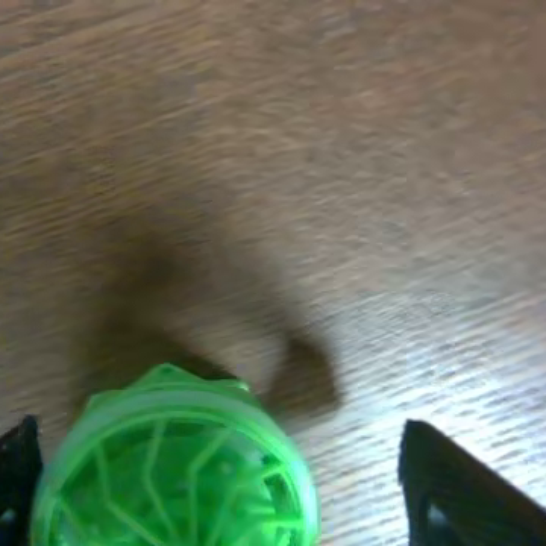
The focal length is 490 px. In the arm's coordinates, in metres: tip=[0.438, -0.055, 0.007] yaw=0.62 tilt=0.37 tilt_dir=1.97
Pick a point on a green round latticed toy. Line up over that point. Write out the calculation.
Green round latticed toy: pixel (176, 470)
Going straight down, the gripper lands at: (206, 451)
Error right in the image ≈ -0.007 m
Error up in the image ≈ 0.002 m
Image right, in the arm's axes = (cos(yaw), sin(yaw)) = (cos(0.62), sin(0.62)) = (0.814, 0.581)
Image up, in the arm's axes = (-sin(yaw), cos(yaw)) = (-0.581, 0.814)
Move = error right × image right + error up × image up = -0.007 × (0.814, 0.581) + 0.002 × (-0.581, 0.814) = (-0.007, -0.002) m
New position = tip + move = (0.438, -0.055) + (-0.007, -0.002) = (0.431, -0.057) m
Distance to move = √((-0.007)² + (-0.002)²) = 0.007 m
Lined up to begin with (within 0.02 m)? 0.007 < 0.02, so yes
